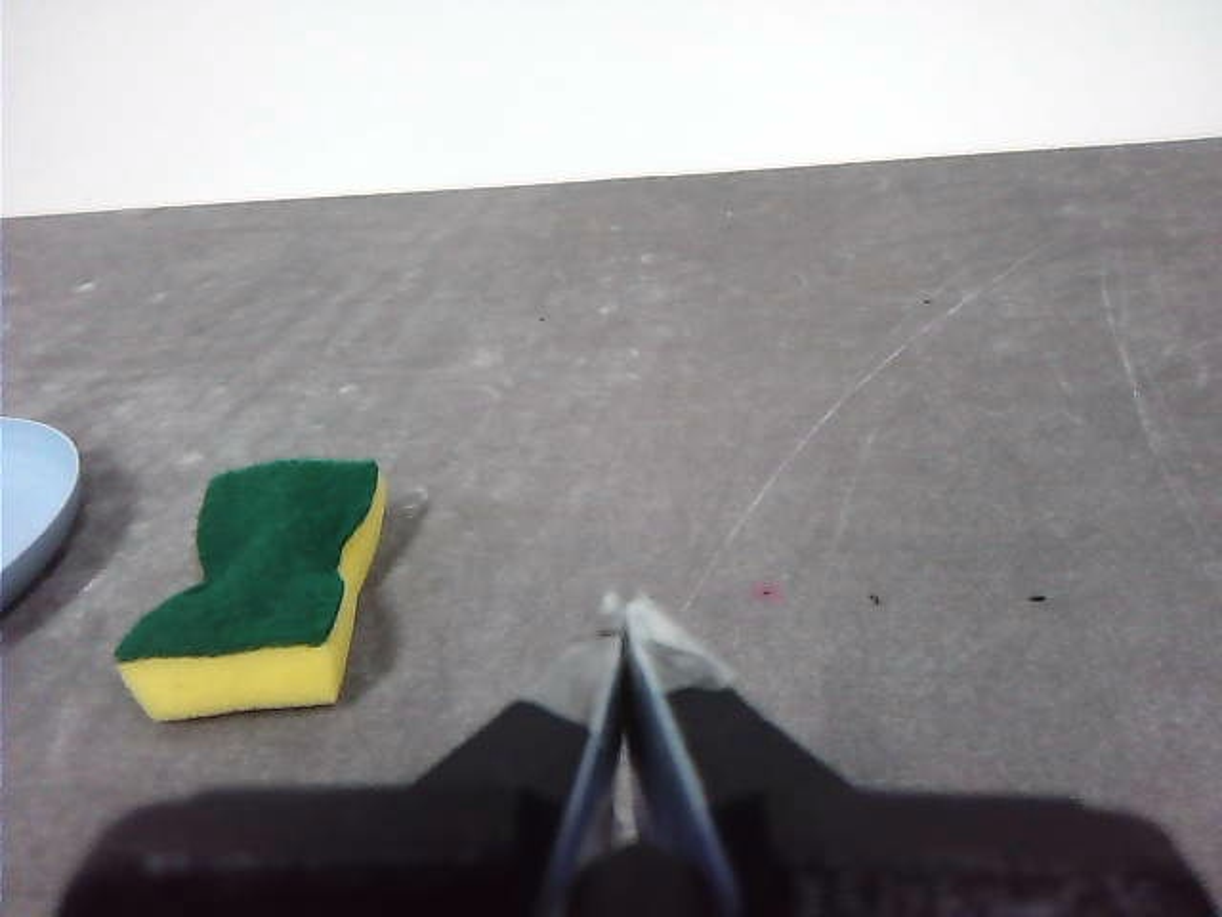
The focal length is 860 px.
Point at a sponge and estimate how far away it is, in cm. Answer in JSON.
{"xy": [256, 639], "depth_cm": 27.8}
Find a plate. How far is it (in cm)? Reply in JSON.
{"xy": [41, 463], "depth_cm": 39.9}
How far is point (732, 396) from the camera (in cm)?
42.6
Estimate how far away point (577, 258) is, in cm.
60.9
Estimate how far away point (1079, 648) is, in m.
0.274
